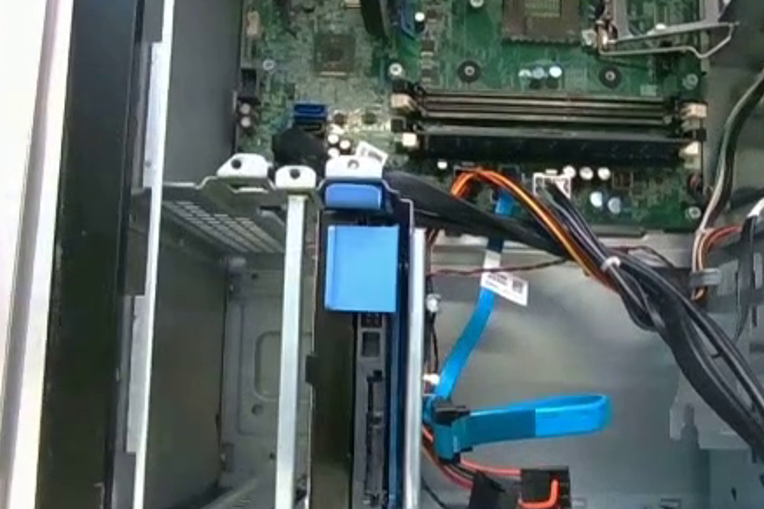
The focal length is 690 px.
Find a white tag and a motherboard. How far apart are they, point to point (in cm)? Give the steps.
White tag: at (499, 283), depth ≈ 31.0 cm
Motherboard: at (511, 21), depth ≈ 37.1 cm
Offset across the image ≈ 14.2 cm
Depth offset = 37.1 - 31.0 = 6.1 cm
Distance = √(offset across the image² + depth offset²) = √(14.2² + 6.1²) = 15.5 cm
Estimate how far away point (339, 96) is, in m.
0.364
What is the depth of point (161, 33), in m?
0.206
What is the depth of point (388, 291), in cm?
21.3
